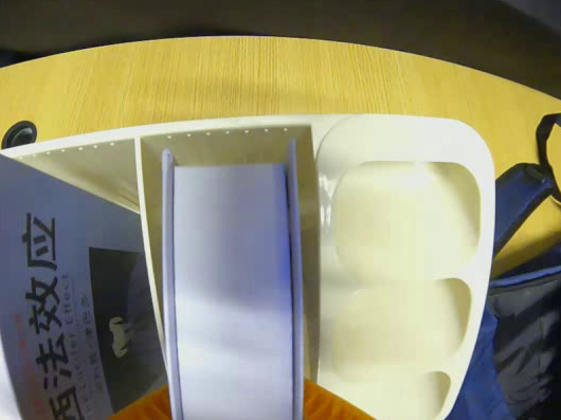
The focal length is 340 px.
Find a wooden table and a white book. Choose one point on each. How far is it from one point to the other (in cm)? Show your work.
Wooden table: pixel (238, 74), depth ≈ 32.6 cm
White book: pixel (233, 322), depth ≈ 9.8 cm
Offset across the image ≈ 23.6 cm
Depth offset = 32.6 − 9.8 = 22.8 cm
Total distance = √(offset across the image² + depth offset²) = √(23.6² + 22.8²) = 32.8 cm
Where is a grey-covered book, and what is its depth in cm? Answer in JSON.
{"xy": [59, 302], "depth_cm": 11.5}
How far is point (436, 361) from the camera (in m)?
0.155
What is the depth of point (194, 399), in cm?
9.5
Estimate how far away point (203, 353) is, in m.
0.097
